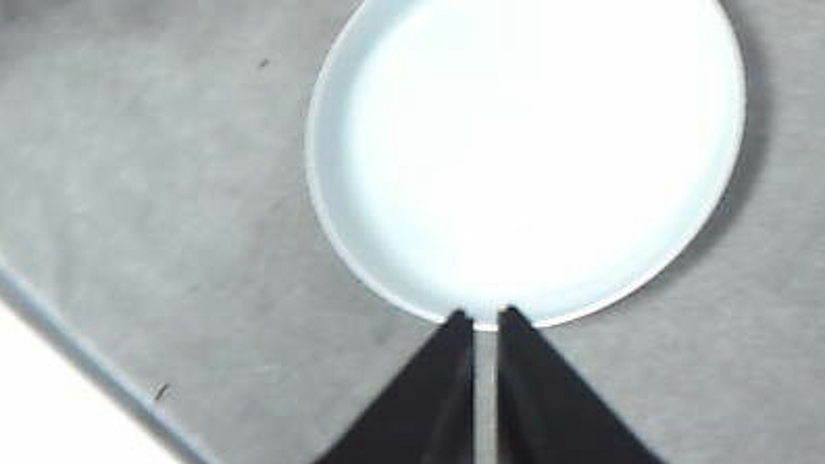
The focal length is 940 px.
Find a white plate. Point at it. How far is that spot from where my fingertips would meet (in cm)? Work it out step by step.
Where the fingertips would meet: pixel (488, 339), depth ≈ 12.3 cm
White plate: pixel (532, 100), depth ≈ 40.2 cm
Ahead = object depth - fingertip depth = 40.2 - 12.3 = 27.9 cm
Right of the fingertips ≈ 2.1 cm
Down from the fingertips ≈ -3.5 cm
Total distance = √(ahead² + right² + down²) = √(27.9² + 2.1² + (-3.5)²) = 28.2 cm
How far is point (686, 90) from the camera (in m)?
0.380
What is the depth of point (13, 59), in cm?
51.5
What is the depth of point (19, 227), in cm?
46.6
